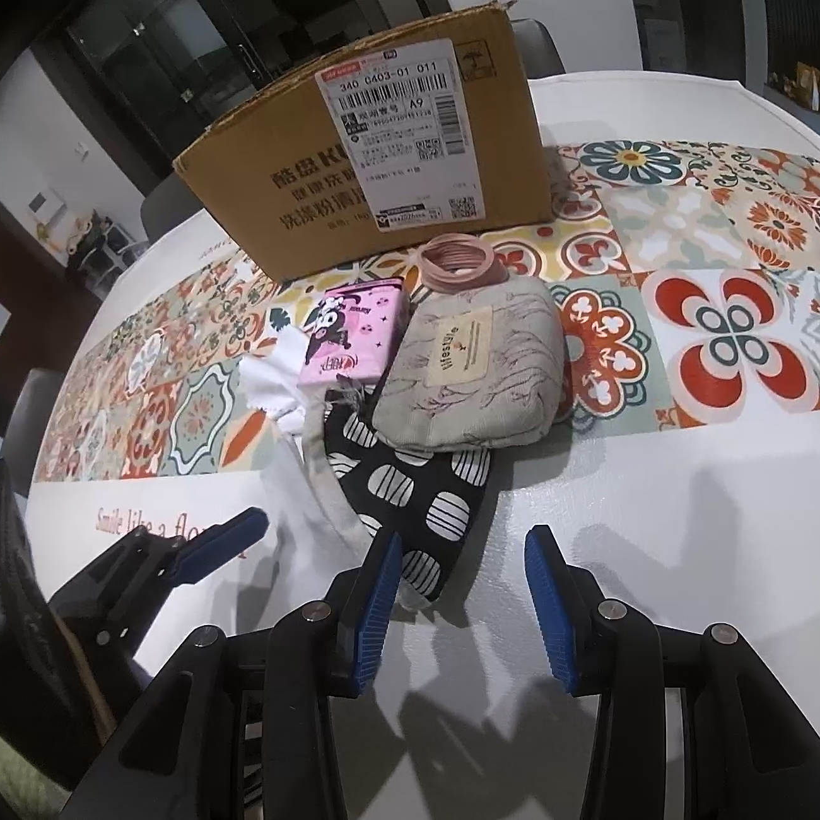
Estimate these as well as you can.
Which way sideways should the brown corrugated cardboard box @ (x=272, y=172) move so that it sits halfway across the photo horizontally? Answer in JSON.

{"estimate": "right"}

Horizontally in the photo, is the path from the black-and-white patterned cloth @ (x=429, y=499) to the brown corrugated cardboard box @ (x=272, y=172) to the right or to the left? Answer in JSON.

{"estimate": "left"}

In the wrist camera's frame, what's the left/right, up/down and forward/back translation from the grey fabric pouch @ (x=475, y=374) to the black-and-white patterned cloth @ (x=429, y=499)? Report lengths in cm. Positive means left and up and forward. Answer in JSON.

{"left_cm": 1.7, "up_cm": -4.7, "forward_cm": -1.6}

